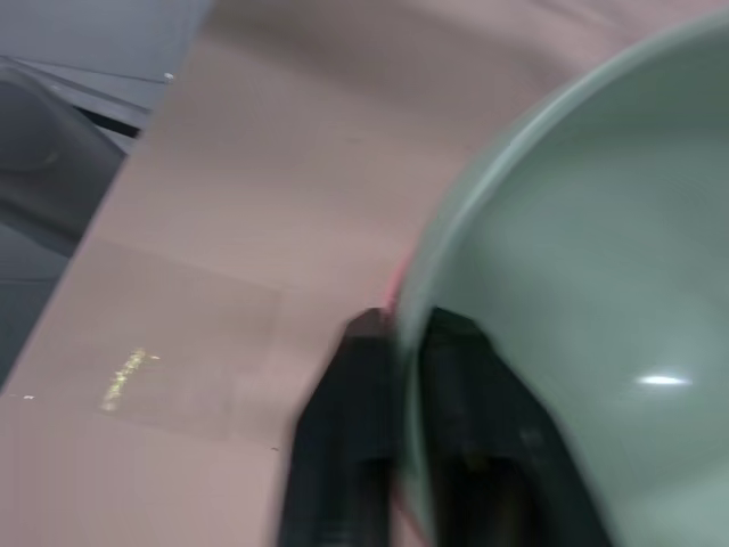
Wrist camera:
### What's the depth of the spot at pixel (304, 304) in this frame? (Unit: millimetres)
around 183 mm

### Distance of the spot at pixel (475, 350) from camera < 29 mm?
nope

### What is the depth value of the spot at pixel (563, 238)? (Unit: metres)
around 0.107 m

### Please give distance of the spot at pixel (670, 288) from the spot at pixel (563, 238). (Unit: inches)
around 1.5 in

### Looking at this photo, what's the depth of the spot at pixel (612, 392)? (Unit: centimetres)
around 12.5 cm

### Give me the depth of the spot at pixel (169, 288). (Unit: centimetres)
around 17.1 cm

